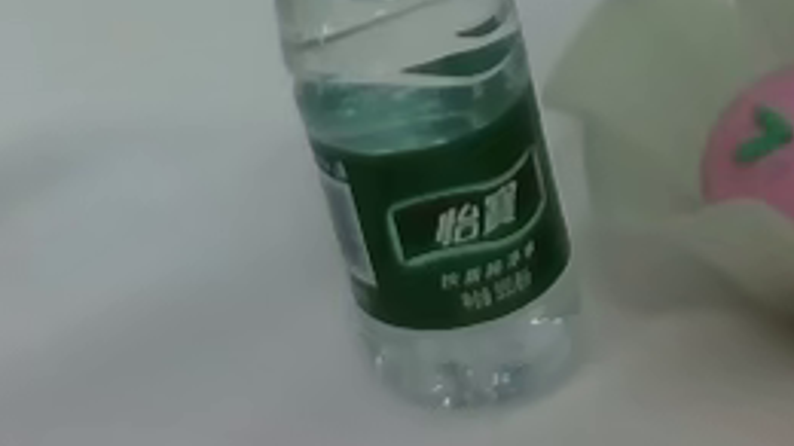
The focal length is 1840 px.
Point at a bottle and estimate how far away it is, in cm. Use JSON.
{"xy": [395, 1], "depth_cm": 44.5}
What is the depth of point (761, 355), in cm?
47.9
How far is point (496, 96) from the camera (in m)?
0.45
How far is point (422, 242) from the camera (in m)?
0.46
